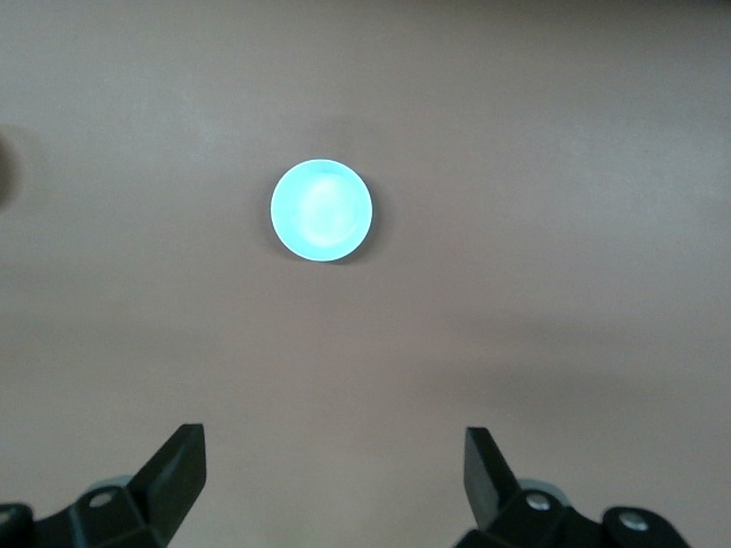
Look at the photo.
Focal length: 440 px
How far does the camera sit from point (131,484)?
11.3 centimeters
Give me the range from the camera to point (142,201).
56.9 centimeters
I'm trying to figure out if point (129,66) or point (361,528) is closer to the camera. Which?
point (129,66)
